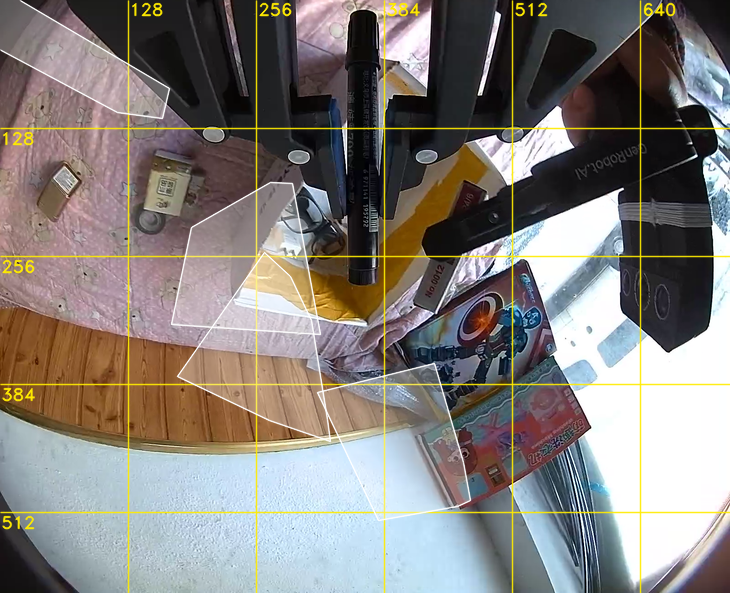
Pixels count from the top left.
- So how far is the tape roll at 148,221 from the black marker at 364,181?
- Approximately 34.8 cm
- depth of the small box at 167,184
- Approximately 25.2 cm
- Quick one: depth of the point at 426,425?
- Approximately 82.3 cm
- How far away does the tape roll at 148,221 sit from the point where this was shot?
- Approximately 29.1 cm
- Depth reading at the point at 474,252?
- Approximately 60.7 cm
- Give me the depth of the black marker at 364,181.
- Approximately 10.8 cm
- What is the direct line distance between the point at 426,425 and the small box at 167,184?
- Approximately 92.2 cm
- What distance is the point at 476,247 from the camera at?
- Approximately 12.2 cm
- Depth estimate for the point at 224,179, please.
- Approximately 30.7 cm
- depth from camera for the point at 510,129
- Approximately 6.3 cm
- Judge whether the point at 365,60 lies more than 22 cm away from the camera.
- No
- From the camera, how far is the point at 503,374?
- Approximately 73.1 cm
